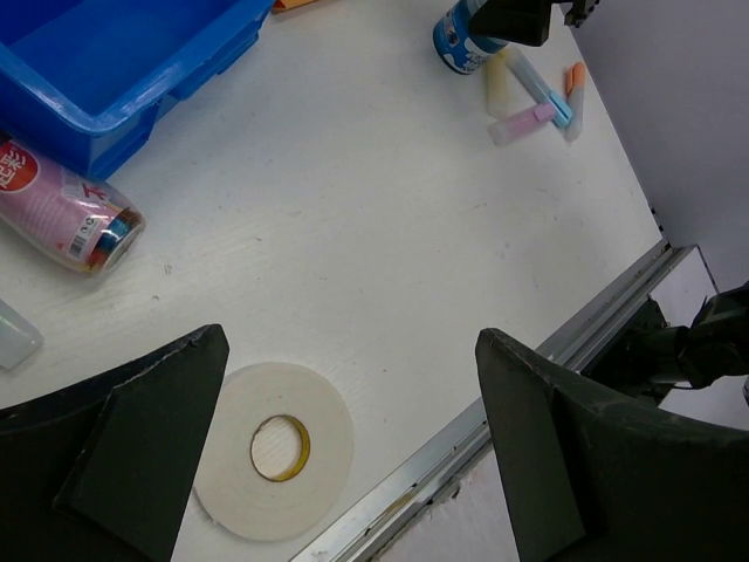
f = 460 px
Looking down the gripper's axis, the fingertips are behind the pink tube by 0.09 metres.
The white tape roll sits 0.18 metres from the gripper's fingertips.
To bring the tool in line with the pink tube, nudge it left.
